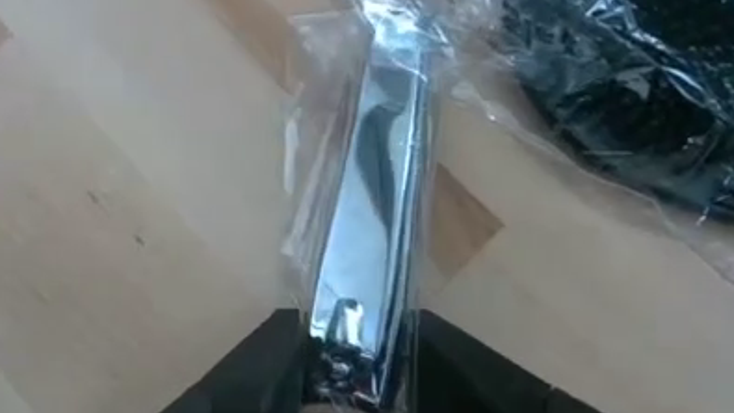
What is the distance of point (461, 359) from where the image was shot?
0.09m

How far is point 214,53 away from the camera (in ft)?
0.34

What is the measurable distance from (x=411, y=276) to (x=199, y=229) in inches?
1.38

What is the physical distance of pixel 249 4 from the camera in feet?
0.35

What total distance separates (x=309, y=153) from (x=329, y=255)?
17 mm

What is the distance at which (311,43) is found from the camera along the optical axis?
0.340 feet

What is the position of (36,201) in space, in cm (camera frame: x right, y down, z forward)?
(-5.5, -0.1, 9.5)

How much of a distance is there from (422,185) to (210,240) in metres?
0.04

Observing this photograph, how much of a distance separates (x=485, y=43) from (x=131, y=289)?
7.1 cm

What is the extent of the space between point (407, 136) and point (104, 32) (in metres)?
0.06

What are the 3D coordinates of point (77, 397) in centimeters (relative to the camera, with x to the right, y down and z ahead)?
(-4.5, 3.0, 8.9)

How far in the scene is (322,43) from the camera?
0.10 m

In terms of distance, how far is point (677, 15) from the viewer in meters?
0.10

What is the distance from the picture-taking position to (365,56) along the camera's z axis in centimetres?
10.3

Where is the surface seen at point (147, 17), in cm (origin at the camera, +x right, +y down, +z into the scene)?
(-3.9, -3.3, 10.4)

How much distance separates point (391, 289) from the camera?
0.09 m

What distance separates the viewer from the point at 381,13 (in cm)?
10.4

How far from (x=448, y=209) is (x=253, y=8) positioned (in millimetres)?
49
